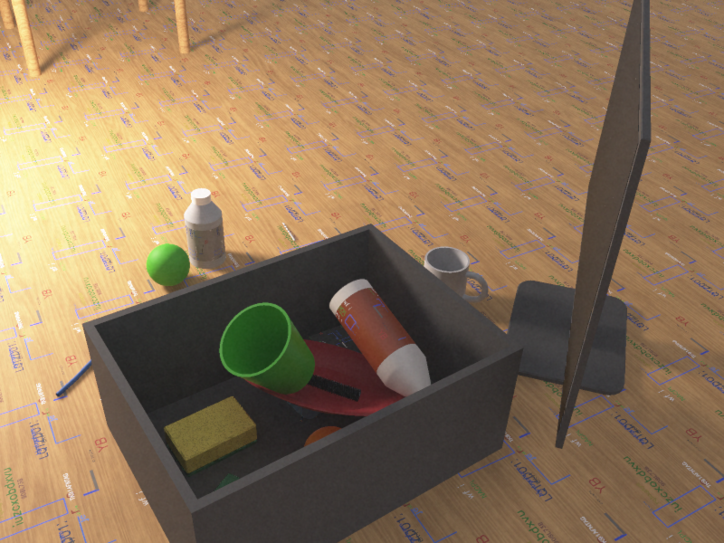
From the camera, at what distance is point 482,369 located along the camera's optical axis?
815mm

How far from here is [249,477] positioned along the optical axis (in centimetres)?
68.8

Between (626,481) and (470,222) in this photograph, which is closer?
(626,481)

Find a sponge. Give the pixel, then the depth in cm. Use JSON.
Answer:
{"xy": [210, 435], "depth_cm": 89.8}

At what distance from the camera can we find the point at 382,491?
827 millimetres

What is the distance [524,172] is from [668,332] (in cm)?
50.5

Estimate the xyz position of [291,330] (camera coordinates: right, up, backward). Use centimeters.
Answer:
(-7.3, -6.2, -77.9)

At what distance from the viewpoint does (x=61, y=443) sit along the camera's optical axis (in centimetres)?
92.6

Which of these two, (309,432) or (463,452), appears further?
(309,432)

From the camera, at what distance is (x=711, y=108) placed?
181.0 centimetres

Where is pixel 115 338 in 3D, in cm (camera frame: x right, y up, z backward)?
(-28.8, -7.8, -87.5)

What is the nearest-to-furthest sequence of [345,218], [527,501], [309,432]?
[527,501] < [309,432] < [345,218]

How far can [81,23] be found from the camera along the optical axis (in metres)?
2.144

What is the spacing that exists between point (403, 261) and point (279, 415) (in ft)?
0.843

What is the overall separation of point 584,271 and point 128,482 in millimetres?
612

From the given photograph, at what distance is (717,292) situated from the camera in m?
1.218

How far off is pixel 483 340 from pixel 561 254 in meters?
0.466

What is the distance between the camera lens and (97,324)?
0.851 metres
